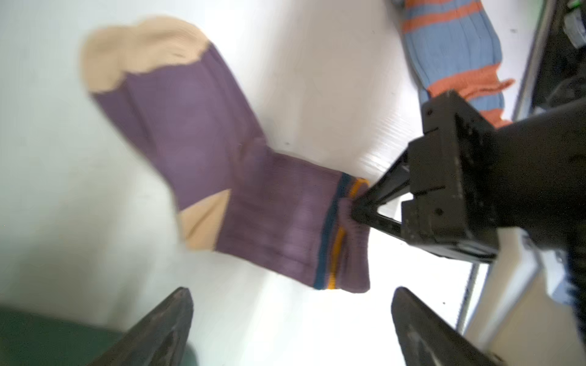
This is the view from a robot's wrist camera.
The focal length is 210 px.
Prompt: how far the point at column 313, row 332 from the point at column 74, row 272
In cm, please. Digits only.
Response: 21.1

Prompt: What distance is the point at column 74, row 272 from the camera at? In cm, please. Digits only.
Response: 16.9

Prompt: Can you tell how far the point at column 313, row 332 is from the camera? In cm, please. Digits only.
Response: 18.9

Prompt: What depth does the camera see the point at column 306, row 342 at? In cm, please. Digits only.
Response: 18.8

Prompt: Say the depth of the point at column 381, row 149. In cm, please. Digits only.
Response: 20.3

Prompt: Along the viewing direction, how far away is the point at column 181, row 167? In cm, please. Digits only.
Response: 18.1

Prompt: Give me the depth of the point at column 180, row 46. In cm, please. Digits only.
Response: 18.6

